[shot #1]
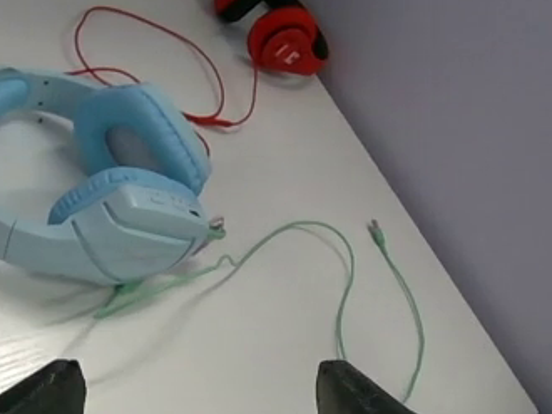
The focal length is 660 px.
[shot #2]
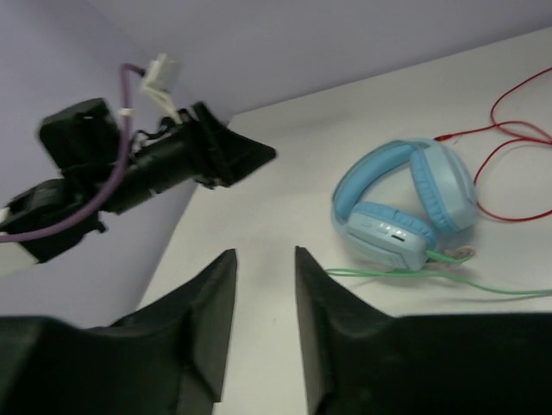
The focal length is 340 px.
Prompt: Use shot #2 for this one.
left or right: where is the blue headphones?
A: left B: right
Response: B

